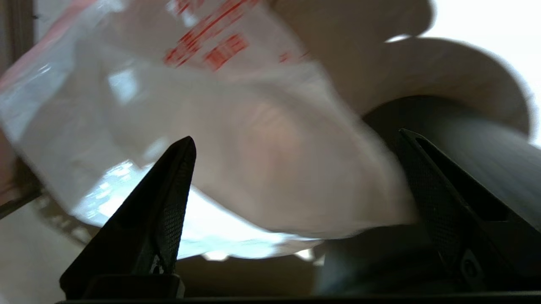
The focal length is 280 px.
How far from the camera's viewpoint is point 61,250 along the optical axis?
631mm

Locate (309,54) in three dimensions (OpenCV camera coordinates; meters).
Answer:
(0.045, -0.116, 0.315)

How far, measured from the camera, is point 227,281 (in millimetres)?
552

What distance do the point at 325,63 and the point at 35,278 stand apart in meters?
0.878

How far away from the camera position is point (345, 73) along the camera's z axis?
0.319 metres

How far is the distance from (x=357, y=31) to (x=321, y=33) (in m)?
0.039

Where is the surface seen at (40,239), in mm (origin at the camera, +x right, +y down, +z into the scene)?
(-521, 189, 628)

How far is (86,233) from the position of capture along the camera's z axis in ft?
1.917

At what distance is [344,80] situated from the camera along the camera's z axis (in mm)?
323

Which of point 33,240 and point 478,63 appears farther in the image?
point 33,240

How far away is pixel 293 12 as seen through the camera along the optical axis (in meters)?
0.300

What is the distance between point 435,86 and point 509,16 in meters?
0.084

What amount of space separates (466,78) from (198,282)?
56.4cm

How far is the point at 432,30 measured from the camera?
0.282 metres

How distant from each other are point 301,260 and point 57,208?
505mm

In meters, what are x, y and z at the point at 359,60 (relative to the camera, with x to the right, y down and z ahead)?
(0.101, -0.108, 0.310)

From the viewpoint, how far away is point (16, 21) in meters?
0.371

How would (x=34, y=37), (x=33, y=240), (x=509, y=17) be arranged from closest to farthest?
1. (x=509, y=17)
2. (x=34, y=37)
3. (x=33, y=240)

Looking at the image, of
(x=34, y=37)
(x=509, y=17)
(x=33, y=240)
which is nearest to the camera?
(x=509, y=17)

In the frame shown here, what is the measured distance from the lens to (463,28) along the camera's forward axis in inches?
10.90

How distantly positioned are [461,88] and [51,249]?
0.839m

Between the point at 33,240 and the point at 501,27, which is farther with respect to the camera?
the point at 33,240
